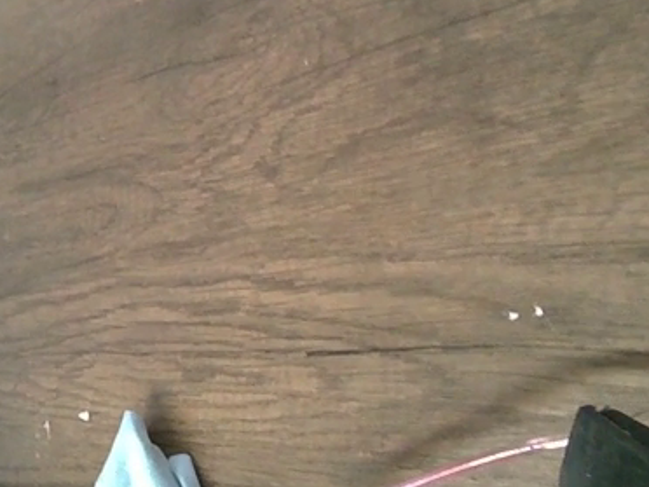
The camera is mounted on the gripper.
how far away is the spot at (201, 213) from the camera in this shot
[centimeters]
30.9
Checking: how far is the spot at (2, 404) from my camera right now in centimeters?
40.1
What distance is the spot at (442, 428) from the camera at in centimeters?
23.5
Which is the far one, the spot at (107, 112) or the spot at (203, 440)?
spot at (107, 112)
